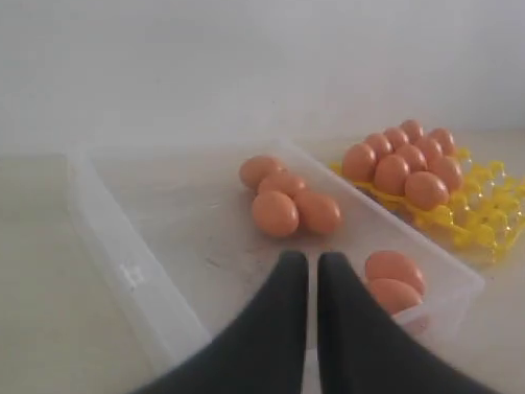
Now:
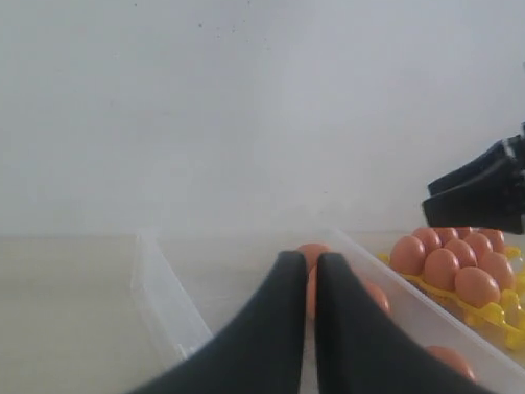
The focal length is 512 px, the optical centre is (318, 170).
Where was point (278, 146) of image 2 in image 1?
[217, 54]
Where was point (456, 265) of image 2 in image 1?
[407, 171]
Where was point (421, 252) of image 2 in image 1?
[372, 159]
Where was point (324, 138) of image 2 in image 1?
[267, 43]
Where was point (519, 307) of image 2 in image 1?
[466, 208]
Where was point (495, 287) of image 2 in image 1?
[444, 190]
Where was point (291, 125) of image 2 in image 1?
[230, 30]
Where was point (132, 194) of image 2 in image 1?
[58, 112]
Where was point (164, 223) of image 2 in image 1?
[99, 141]
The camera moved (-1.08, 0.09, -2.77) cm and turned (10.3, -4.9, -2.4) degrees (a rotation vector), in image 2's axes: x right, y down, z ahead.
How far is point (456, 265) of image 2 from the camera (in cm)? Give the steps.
Same point in image 1: (407, 171)
Lens distortion: small
Corrected for the turn = (407, 171) rotated by (-10.3, 4.9, 2.4) degrees = (453, 270)
Disparity in y = 270 - 265 = 5 px, too small to triangulate
Depth by eye ≈ 62.2 cm
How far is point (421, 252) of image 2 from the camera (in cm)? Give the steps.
Same point in image 1: (372, 159)
Lens distortion: small
Corrected for the turn = (372, 159) rotated by (-10.3, 4.9, 2.4) degrees = (416, 256)
Disparity in x = 416 - 421 = -5 px, too small to triangulate
Depth by eye ≈ 64.5 cm
